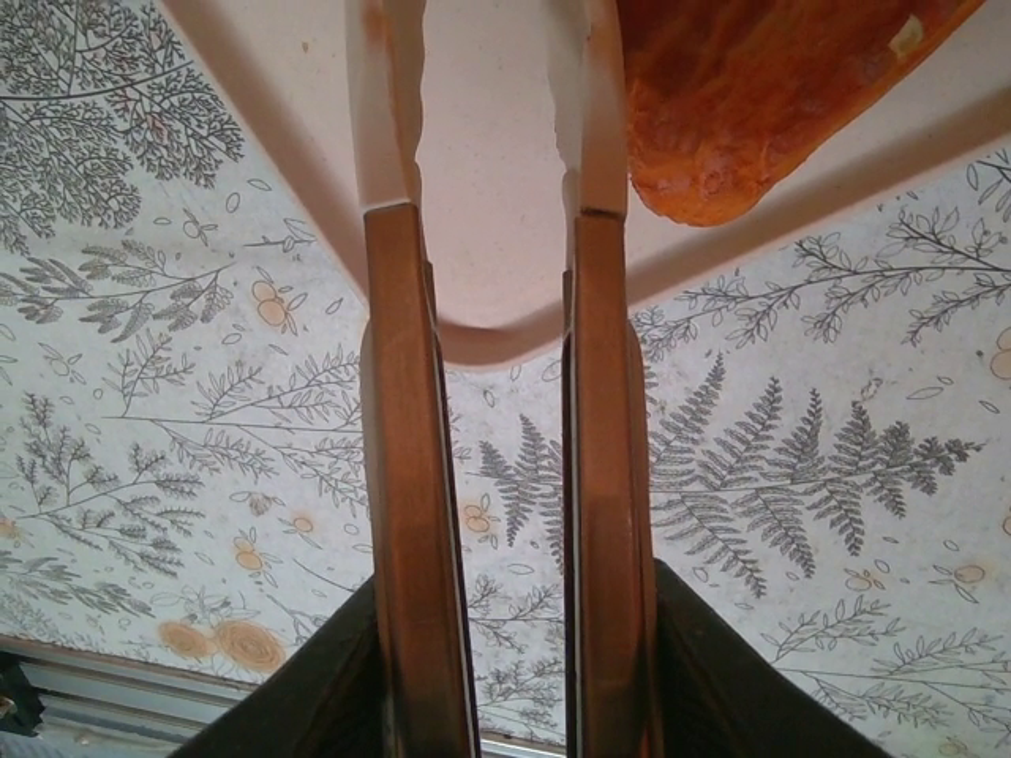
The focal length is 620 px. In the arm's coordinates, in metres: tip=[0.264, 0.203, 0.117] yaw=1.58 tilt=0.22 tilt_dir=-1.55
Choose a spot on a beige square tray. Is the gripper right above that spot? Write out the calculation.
Beige square tray: at (490, 206)
Spot straight below the gripper: (520, 590)
Error right in the picture ≈ -0.030 m
Error up in the picture ≈ 0.038 m
Picture right, in the arm's axes = (cos(yaw), sin(yaw)) = (cos(1.58), sin(1.58)) = (-0.009, 1.000)
Picture up, in the arm's axes = (-sin(yaw), cos(yaw)) = (-1.000, -0.009)
Move = error right · picture right + error up · picture up = -0.030 · (-0.009, 1.000) + 0.038 · (-1.000, -0.009) = (-0.038, -0.030) m
Goal = tip + move = (0.264, 0.203) + (-0.038, -0.030) = (0.226, 0.173) m
Length of the move = √((-0.038)² + (-0.030)²) = 0.048 m
Lined up (within 0.02 m)? 0.048 ≥ 0.02, so no
